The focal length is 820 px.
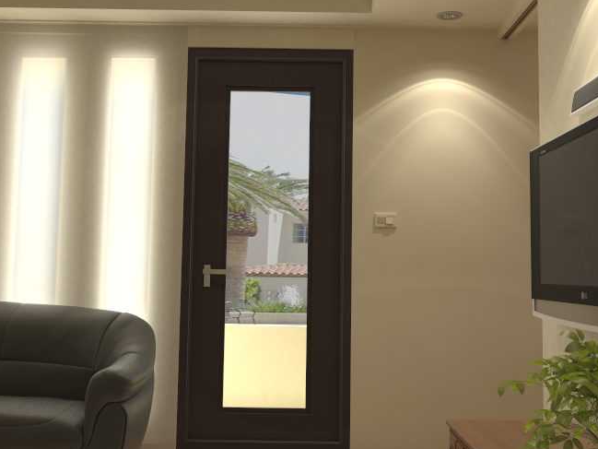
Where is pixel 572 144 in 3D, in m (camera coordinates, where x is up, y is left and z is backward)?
(0.31, -1.06, -3.16)

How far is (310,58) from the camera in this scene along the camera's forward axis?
4.94 m

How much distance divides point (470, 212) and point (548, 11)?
1.41 metres

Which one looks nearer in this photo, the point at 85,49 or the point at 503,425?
the point at 503,425

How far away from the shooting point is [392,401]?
483cm

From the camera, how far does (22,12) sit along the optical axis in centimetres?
476

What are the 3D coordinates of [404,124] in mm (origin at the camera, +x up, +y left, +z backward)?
(609, -636, -4922)

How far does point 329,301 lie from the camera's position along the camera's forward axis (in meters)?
4.89

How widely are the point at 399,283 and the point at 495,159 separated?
3.11ft

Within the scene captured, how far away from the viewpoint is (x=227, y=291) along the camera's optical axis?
16.2 feet

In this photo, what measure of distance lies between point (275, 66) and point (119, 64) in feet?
3.12

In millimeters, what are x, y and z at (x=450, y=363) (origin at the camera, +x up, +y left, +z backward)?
(-816, -888, -4836)

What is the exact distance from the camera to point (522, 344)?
4.84 metres

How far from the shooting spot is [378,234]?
488 centimetres

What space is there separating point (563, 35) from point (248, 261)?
2.25 m

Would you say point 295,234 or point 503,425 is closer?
point 503,425

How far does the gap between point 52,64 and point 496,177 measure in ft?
9.08

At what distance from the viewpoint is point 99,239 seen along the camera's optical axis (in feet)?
16.0

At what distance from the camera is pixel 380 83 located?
494cm

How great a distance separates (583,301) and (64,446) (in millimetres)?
2358
